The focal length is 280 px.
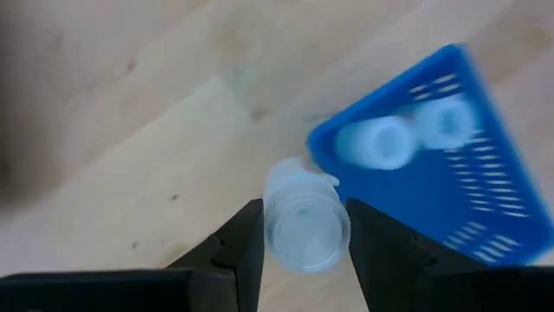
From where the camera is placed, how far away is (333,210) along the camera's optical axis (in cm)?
9.9

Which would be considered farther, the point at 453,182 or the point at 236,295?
the point at 453,182

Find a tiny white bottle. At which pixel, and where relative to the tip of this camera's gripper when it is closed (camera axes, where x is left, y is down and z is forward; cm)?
[302,227], offset (0.2, 0.5, -1.1)

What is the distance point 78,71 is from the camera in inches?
7.74

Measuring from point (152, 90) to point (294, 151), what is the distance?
0.373 feet

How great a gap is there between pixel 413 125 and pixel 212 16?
158mm

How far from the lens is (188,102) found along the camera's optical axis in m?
0.21

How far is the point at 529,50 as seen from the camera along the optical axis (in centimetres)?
23.3

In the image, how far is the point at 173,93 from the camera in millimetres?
205

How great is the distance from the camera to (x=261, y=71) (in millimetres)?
210

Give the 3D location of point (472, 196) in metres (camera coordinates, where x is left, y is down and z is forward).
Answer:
(-0.160, 0.031, 0.231)

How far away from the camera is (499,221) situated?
216mm

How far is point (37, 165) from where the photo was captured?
0.20 m

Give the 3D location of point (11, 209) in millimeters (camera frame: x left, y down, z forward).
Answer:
(191, 36, 198)

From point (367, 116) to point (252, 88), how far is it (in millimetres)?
87

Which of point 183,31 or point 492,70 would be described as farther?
point 492,70

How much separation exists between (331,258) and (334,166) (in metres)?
0.08

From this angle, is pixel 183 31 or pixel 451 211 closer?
pixel 183 31
